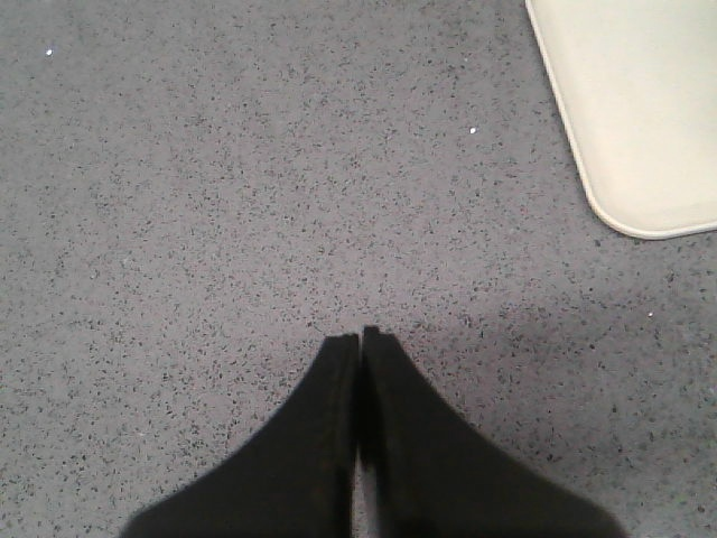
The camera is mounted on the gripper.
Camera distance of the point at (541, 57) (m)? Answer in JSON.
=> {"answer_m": 0.379}
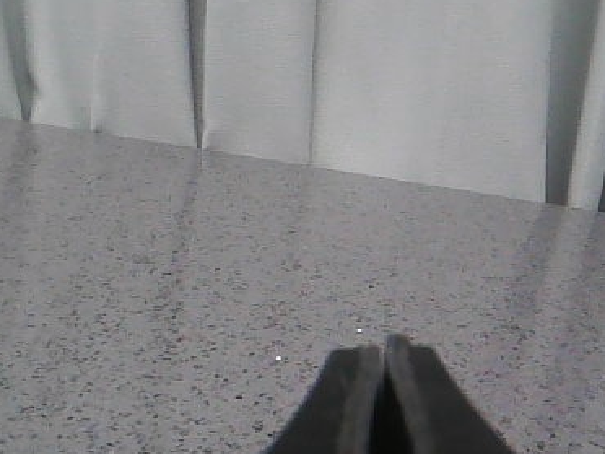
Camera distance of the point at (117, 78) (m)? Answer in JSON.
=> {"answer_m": 0.637}
